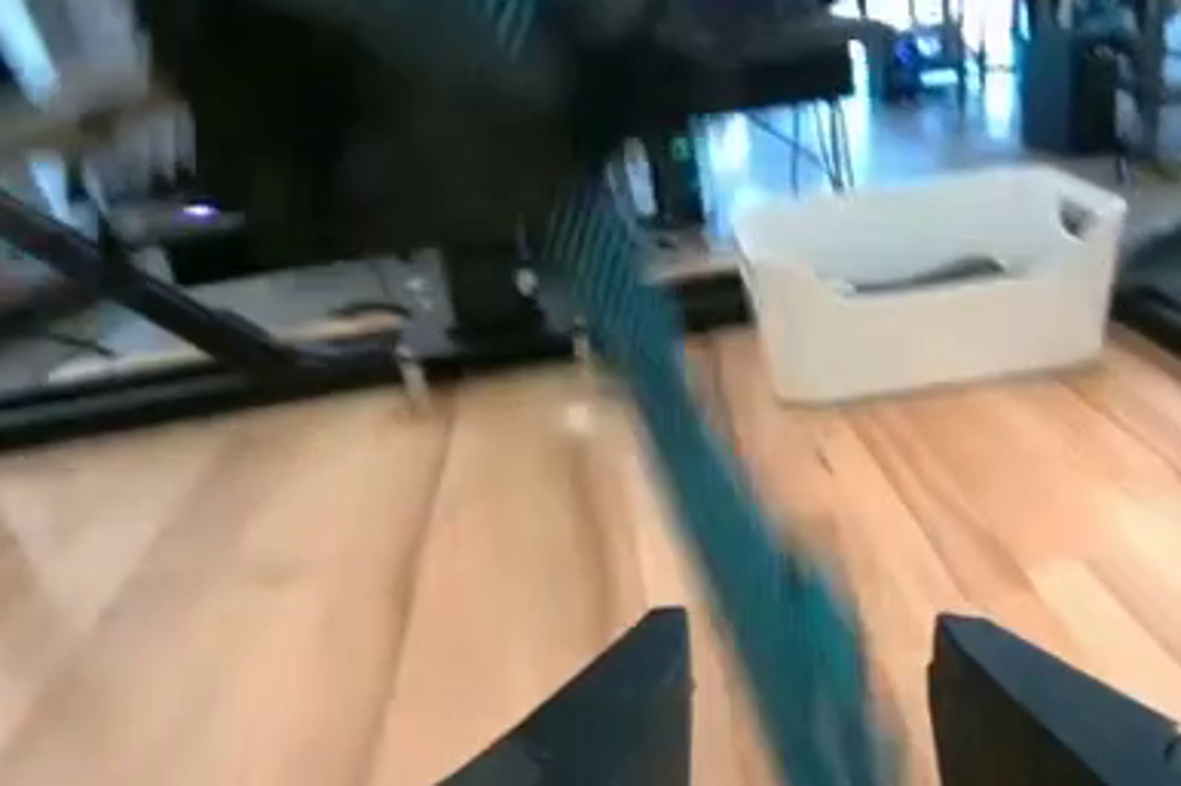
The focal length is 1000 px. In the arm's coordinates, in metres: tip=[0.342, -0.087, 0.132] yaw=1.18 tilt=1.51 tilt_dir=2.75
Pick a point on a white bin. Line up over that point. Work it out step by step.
White bin: at (873, 331)
Going straight down, the gripper lands: below the picture
Offset right in the picture ≈ 0.055 m
Offset up in the picture ≈ 0.394 m
Picture right, in the arm's axes = (cos(yaw), sin(yaw)) = (cos(1.18), sin(1.18)) = (0.381, 0.925)
Picture up, in the arm's axes = (-sin(yaw), cos(yaw)) = (-0.925, 0.381)
Move = offset right × picture right + offset up × picture up = 0.055 × (0.381, 0.925) + 0.394 × (-0.925, 0.381) = (-0.343, 0.201) m
New position = tip + move = (0.342, -0.087) + (-0.343, 0.201) = (-0.001, 0.114) m
Distance to move = √((-0.343)² + 0.201²) = 0.398 m
Lined up before the move (within 0.02 m)? 0.398 ≥ 0.02, so no
